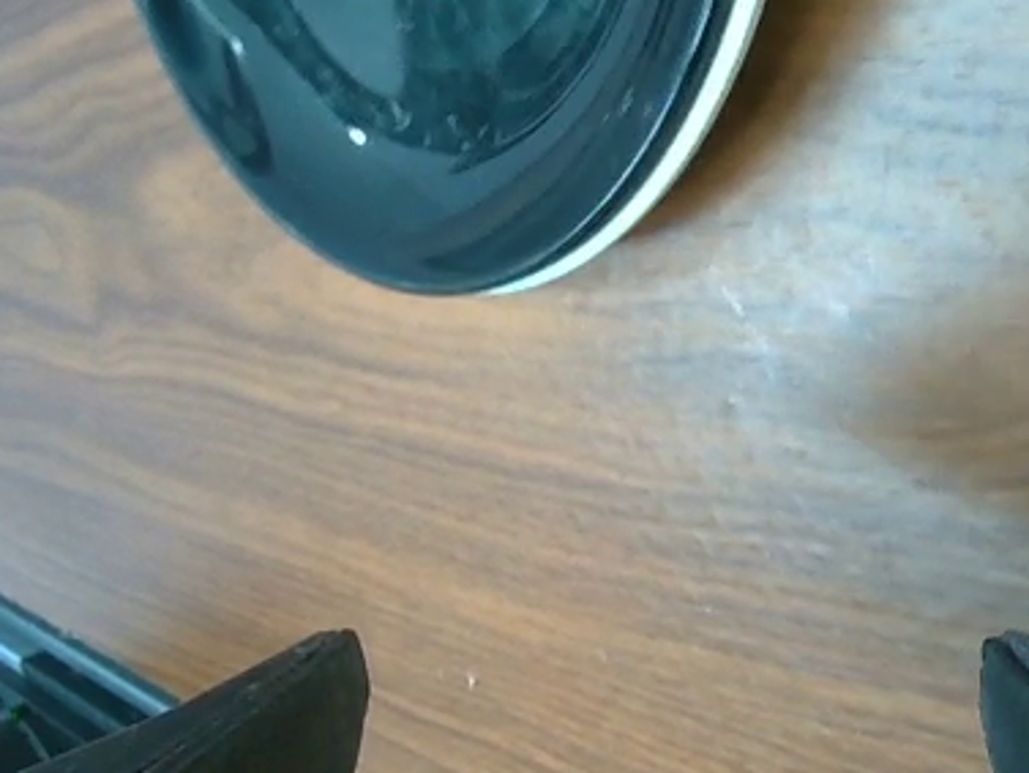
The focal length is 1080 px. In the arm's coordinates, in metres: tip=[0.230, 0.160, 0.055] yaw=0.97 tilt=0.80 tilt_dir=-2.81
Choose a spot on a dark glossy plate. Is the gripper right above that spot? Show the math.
Dark glossy plate: at (457, 55)
Where the gripper would land: (841, 540)
Gap right in the picture ~ -0.062 m
Gap up in the picture ~ 0.075 m
Picture right, in the arm's axes = (cos(yaw), sin(yaw)) = (cos(0.97), sin(0.97)) = (0.565, 0.825)
Picture up, in the arm's axes = (-sin(yaw), cos(yaw)) = (-0.825, 0.565)
Move = gap right * picture right + gap up * picture up = -0.062 * (0.565, 0.825) + 0.075 * (-0.825, 0.565) = (-0.097, -0.009) m
Goal = tip + move = (0.230, 0.160) + (-0.097, -0.009) = (0.133, 0.151) m
Distance to move = sqrt((-0.097)**2 + (-0.009)**2) = 0.097 m
Lined up (within 0.02 m)? 0.097 >= 0.02, so no
